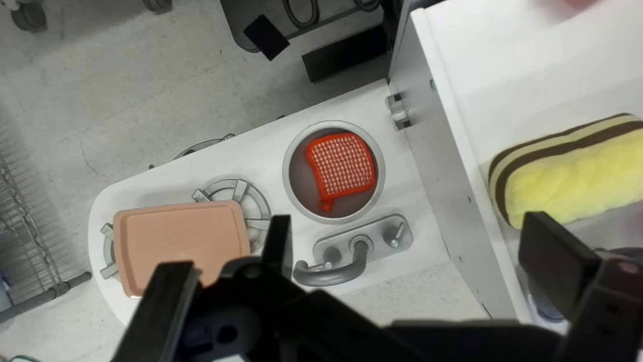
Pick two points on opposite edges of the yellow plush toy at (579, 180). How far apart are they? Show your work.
Actual span ≈ 5.0 cm
Opposite edges: (565, 130), (590, 215)
Span in the image = sqrt((590 - 565)^2 + (215 - 130)^2) = 89 px
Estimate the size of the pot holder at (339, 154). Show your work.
Actual span ≈ 10.3 cm
Opposite edges: (333, 134), (349, 194)
Span in the image = sqrt((349 - 333)^2 + (194 - 134)^2) = 62 px
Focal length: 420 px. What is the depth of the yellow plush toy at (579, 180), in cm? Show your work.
Depth = focal length * actual span / span in the image = 420 * 5.0 / 89 = 23.6 cm
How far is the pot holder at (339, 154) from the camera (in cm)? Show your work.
Depth = focal length * actual span / span in the image = 420 * 10.3 / 62 = 69.8 cm
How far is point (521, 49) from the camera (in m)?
0.268
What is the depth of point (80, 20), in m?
1.119
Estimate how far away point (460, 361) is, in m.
0.084
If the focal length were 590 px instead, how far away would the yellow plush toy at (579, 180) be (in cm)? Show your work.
Depth = focal length * actual span / span in the image = 590 * 5.0 / 89 = 33.1 cm
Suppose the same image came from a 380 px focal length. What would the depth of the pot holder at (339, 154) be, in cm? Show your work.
Depth = focal length * actual span / span in the image = 380 * 10.3 / 62 = 63.1 cm
